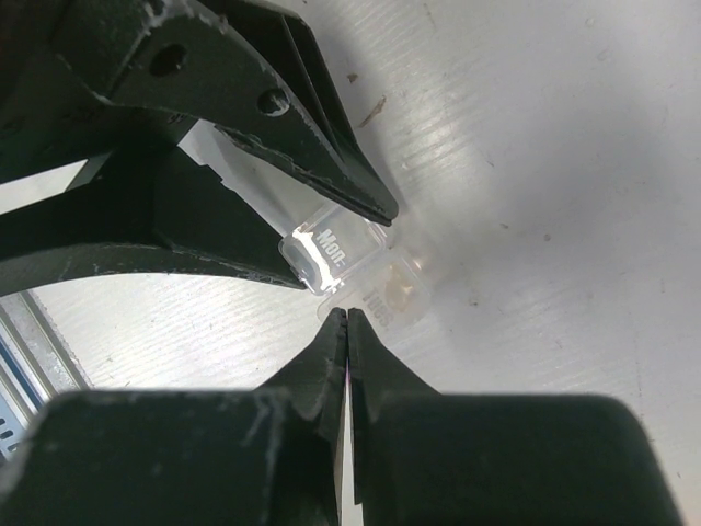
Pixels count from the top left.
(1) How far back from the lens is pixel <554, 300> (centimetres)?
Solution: Roughly 17.4 centimetres from the viewpoint.
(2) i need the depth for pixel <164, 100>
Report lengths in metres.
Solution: 0.082 metres or so.
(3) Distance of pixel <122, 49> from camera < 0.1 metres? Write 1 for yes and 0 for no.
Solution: 1
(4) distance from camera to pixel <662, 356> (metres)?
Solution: The depth is 0.168 metres.
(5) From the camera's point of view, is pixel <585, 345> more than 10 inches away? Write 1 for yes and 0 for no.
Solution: 0
